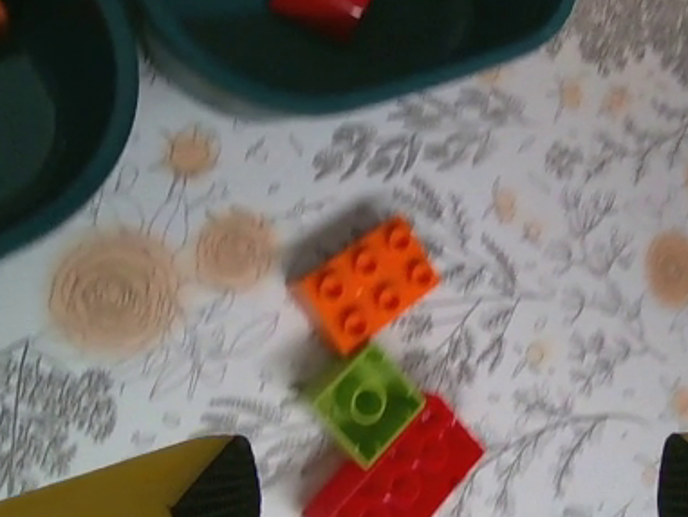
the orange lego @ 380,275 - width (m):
0.030
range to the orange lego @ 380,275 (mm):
261
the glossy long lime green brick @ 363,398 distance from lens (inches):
10.1
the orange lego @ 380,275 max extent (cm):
4.9
